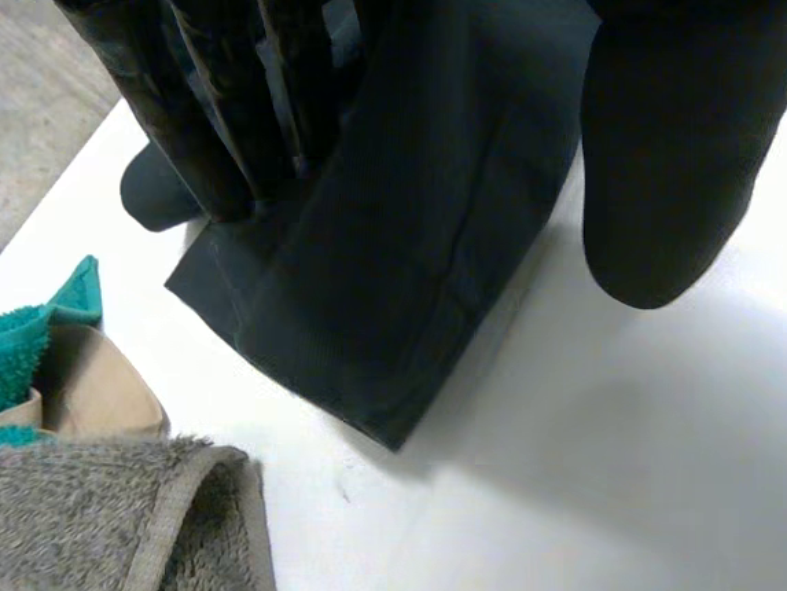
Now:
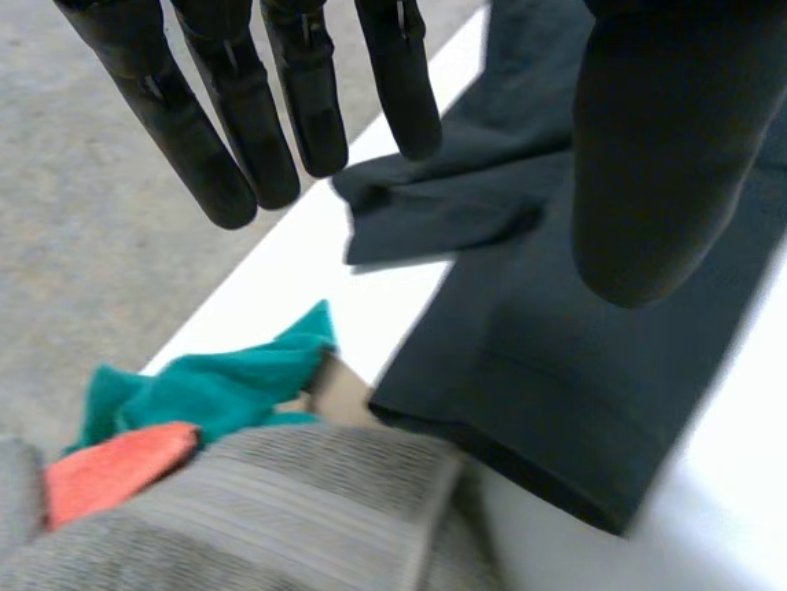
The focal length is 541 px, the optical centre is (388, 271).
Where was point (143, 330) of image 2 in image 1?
out of view
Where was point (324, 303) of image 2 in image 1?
[90, 260]
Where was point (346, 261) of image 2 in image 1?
[126, 203]
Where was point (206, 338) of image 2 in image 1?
out of view
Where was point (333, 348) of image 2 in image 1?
[92, 319]
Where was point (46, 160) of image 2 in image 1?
out of view
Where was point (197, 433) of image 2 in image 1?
out of view
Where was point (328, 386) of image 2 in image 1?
[78, 375]
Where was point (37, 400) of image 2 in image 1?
out of view
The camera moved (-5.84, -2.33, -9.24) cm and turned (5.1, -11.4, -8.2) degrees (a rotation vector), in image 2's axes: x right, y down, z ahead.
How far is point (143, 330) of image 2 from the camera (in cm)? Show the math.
Match in image 1: out of view, so can't triangulate
Depth by eye ≈ 63.5 cm
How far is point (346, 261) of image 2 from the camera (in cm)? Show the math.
Match in image 1: (126, 203)
Lens distortion: small
Corrected for the turn = (126, 203) rotated by (-5.1, 11.4, 8.2) degrees = (258, 228)
Parallax in x = 258 - 346 = -88 px
Pixels from centre = 258 - 388 = -130 px
Depth = (focal length × move right - pixels from centre × move ahead) / parallax = (541 × (-5.84) - (-130) × (-9.24)) / (-88) = (-3159.44 - 1201.2) / (-88) = -4360.64 / (-88) = 49.6 cm
